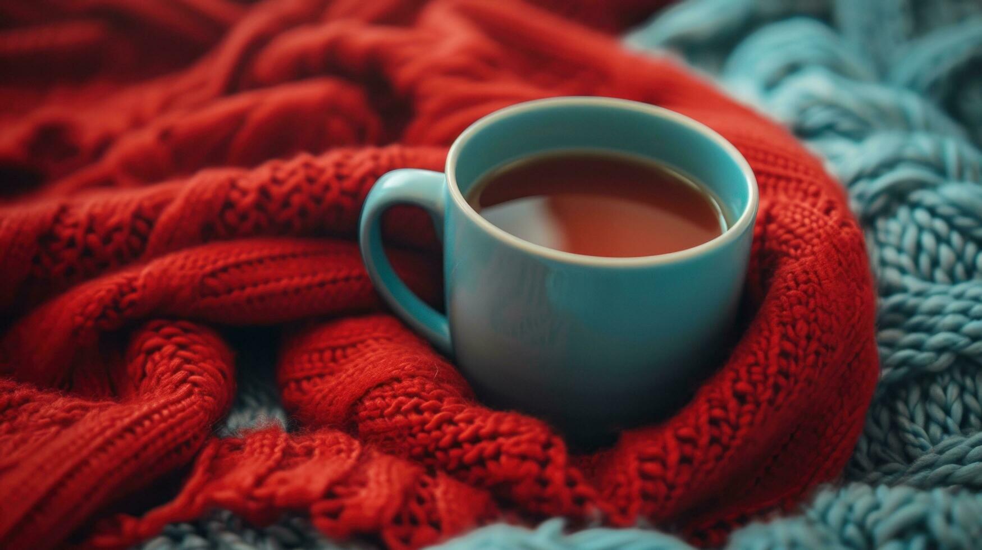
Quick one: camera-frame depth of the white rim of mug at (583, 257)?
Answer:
It's roughly 11.5 inches from the lens.
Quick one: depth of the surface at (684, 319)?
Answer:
It's roughly 12.1 inches from the lens.
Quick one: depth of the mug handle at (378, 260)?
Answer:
It's roughly 13.9 inches from the lens.
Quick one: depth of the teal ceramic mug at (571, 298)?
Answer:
It's roughly 11.7 inches from the lens.
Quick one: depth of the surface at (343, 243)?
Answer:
It's roughly 14.6 inches from the lens.
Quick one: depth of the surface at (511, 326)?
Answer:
It's roughly 12.3 inches from the lens.
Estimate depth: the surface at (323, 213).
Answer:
The surface at (323, 213) sits about 14.3 inches away.
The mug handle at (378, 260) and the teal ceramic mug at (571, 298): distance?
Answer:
3.0 inches or so.
